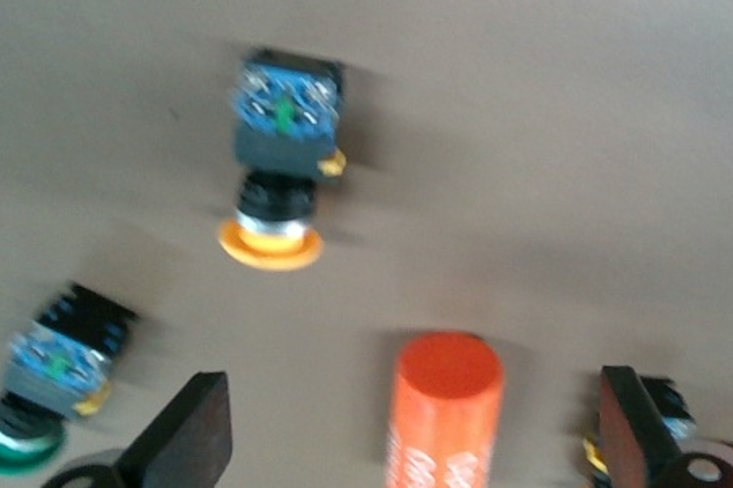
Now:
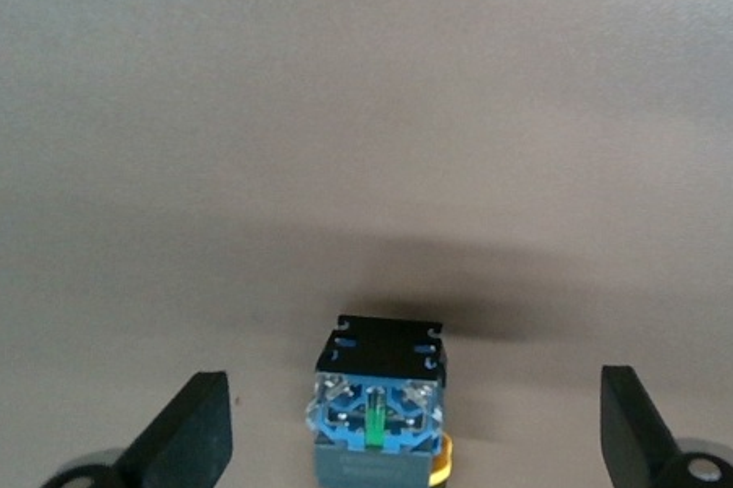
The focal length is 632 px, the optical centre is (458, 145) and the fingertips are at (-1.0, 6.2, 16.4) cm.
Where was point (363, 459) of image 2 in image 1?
[274, 143]
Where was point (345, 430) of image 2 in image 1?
[261, 118]
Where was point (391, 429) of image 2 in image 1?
[297, 120]
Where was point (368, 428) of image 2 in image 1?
[279, 119]
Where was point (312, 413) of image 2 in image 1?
[235, 99]
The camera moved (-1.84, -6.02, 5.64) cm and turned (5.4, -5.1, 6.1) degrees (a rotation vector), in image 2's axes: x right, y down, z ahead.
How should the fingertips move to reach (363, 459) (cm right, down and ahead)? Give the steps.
In image 1: (274, 143)
Lens distortion: small
With the camera's turn undone = (274, 143) rotated by (-5.4, 5.1, -6.1) degrees = (337, 218)
Shift in y = 218 - 459 = -241 px
Pixels from centre = 218 - 145 = 73 px
Depth = (focal length * move down - pixels from centre * move ahead) / shift = (632 * (-6.02) - 73 * 5.64) / (-241) = (-3804.64 - 411.72) / (-241) = -4216.36 / (-241) = 17.5 cm
Right of the camera = (x - centre x) * depth / focal length = (363 - 458) * 17.5 / 632 = -2.6 cm
Down from the camera = (y - centre y) * depth / focal length = (459 - 145) * 17.5 / 632 = 8.7 cm
Offset = (right, down, depth) - fingertips = (-2.6, 8.7, 17.5) - (-1.0, 6.2, 16.4) = (-1.6, 2.5, 1.1) cm
Would the fingertips close on that exact spot? no
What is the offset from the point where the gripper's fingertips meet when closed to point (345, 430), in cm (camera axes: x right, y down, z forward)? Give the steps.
In image 1: (261, 118)
Lens distortion: small
With the camera's turn undone = (261, 118) rotated by (-5.4, 5.1, -6.1) degrees = (322, 195)
Shift in y = 195 - 430 = -235 px
Pixels from centre = 195 - 145 = 50 px
Depth = (focal length * move down - pixels from centre * move ahead) / shift = (632 * (-6.02) - 50 * 5.64) / (-235) = (-3804.64 - 282) / (-235) = -4086.64 / (-235) = 17.4 cm
Right of the camera = (x - centre x) * depth / focal length = (345 - 458) * 17.4 / 632 = -3.1 cm
Down from the camera = (y - centre y) * depth / focal length = (430 - 145) * 17.4 / 632 = 7.8 cm
Offset = (right, down, depth) - fingertips = (-3.1, 7.8, 17.4) - (-1.0, 6.2, 16.4) = (-2.1, 1.6, 1.0) cm
Would the fingertips close on that exact spot? maybe
